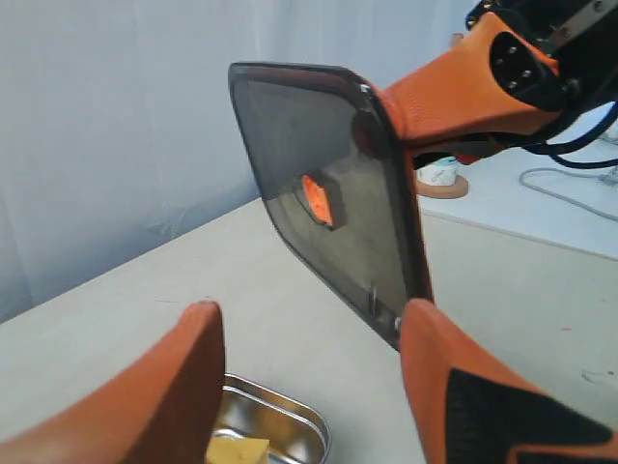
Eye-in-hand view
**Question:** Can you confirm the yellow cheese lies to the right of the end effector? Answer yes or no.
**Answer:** no

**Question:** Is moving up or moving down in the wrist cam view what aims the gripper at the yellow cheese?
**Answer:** down

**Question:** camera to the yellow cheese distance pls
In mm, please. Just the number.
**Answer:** 417

